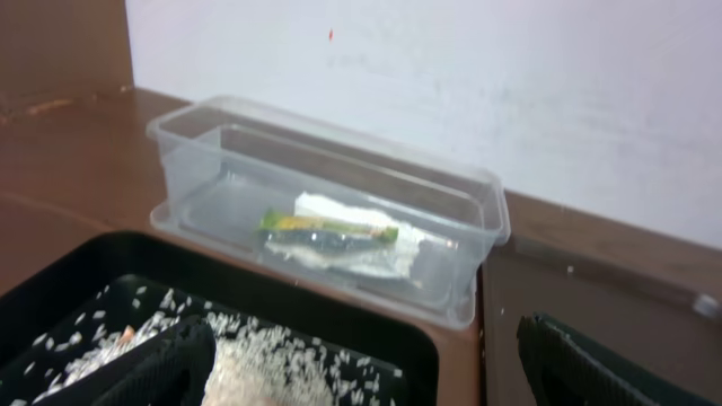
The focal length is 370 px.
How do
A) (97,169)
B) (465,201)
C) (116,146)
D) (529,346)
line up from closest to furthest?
1. (529,346)
2. (465,201)
3. (97,169)
4. (116,146)

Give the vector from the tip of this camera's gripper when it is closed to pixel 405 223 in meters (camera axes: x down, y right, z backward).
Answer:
(-0.017, 0.034, -0.202)

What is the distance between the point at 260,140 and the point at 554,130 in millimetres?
434

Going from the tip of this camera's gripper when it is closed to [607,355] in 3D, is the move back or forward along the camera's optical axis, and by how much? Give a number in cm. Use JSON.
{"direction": "back", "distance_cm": 2.7}

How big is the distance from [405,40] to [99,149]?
44.3 centimetres

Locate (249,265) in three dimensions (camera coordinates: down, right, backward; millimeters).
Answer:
(58, -107, -342)

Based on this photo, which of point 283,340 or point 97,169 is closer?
point 283,340

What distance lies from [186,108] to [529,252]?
0.420 metres

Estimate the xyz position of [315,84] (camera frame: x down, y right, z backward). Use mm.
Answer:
(-197, -81, -602)

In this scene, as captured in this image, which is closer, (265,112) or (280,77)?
(265,112)

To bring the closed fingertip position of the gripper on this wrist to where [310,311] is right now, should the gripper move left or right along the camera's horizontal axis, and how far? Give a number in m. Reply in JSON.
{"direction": "left", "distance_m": 0.041}

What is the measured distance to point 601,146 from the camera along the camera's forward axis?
55.5cm

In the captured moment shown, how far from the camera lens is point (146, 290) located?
0.294m

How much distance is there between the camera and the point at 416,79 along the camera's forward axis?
1.853 ft

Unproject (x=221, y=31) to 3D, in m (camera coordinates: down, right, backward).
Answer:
(-0.281, -0.232, -0.593)

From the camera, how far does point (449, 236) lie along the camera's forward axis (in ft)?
0.967

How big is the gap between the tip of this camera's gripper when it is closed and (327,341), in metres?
0.210

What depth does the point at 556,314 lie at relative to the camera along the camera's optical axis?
0.369 metres

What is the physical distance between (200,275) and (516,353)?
0.274m

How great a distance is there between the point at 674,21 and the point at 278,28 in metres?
0.546

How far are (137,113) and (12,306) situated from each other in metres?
0.433

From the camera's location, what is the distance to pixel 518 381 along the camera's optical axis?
0.958 feet

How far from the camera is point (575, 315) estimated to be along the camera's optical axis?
0.373 m

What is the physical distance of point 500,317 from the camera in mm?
349

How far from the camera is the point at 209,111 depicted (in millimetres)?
380

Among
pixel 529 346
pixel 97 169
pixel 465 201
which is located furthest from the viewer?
pixel 97 169

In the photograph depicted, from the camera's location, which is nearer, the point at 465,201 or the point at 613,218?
the point at 465,201
